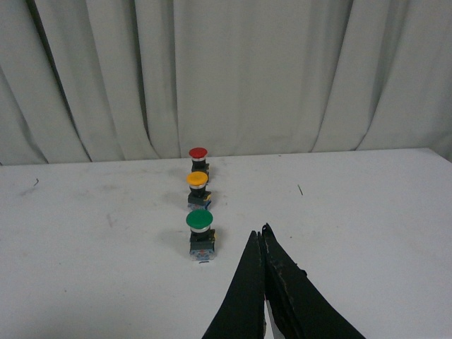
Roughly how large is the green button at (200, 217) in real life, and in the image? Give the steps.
Physical span ~ 3.5 cm
Edge pixels: (189, 224), (210, 213)
Span in pixels = sqrt((210 - 189)**2 + (224 - 213)**2) = 24 px
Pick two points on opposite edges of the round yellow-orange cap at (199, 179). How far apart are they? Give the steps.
Physical span ~ 3.7 cm
Edge pixels: (186, 179), (207, 179)
Span in pixels = 207 - 186 = 21 px
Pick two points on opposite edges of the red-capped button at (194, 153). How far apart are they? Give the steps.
Physical span ~ 3.8 cm
Edge pixels: (188, 153), (207, 153)
Span in pixels = 207 - 188 = 19 px
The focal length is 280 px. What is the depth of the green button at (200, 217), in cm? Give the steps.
Distance from the camera = focal length * physical span / span in pixels = 280 * 3.5 / 24 = 40.8 cm
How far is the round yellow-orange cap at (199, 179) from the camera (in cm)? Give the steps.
Distance from the camera = focal length * physical span / span in pixels = 280 * 3.7 / 21 = 49.3 cm
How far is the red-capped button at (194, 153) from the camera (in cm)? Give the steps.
Distance from the camera = focal length * physical span / span in pixels = 280 * 3.8 / 19 = 56.0 cm
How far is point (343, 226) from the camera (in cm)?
49.3
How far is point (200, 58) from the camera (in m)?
0.563
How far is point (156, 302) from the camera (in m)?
0.374
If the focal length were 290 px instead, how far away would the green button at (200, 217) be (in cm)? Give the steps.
Distance from the camera = focal length * physical span / span in pixels = 290 * 3.5 / 24 = 42.3 cm
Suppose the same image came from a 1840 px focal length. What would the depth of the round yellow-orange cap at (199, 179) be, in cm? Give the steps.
Distance from the camera = focal length * physical span / span in pixels = 1840 * 3.7 / 21 = 324.2 cm
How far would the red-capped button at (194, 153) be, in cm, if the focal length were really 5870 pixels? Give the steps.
Distance from the camera = focal length * physical span / span in pixels = 5870 * 3.8 / 19 = 1174.0 cm
